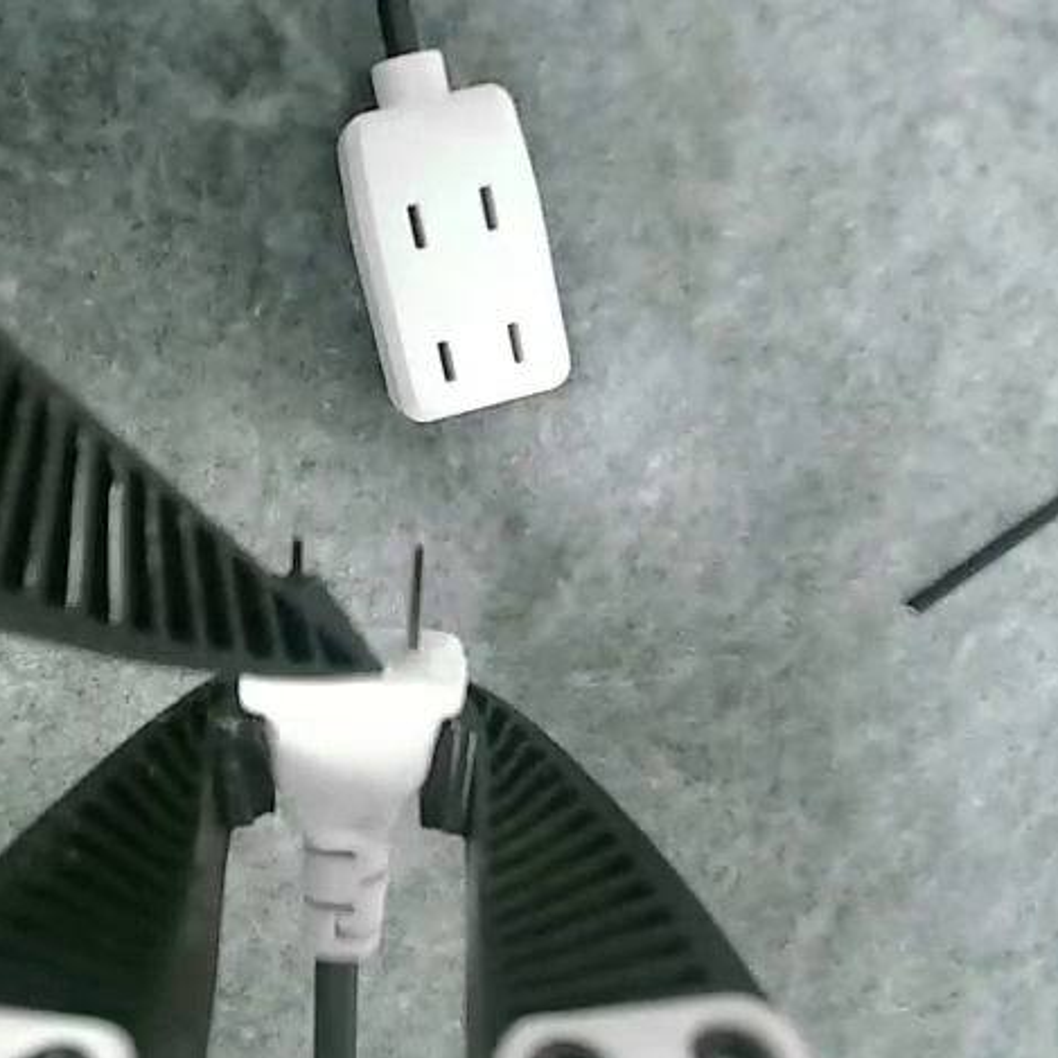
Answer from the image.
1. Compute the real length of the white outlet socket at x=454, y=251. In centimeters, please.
5.6 centimeters, roughly.
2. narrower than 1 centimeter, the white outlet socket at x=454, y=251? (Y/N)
N
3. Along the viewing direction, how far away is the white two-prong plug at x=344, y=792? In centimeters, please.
It's 11.3 centimeters away.
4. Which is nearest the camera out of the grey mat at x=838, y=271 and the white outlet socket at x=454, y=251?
That would be the white outlet socket.
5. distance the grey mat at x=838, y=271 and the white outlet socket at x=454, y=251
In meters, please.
~0.078 meters
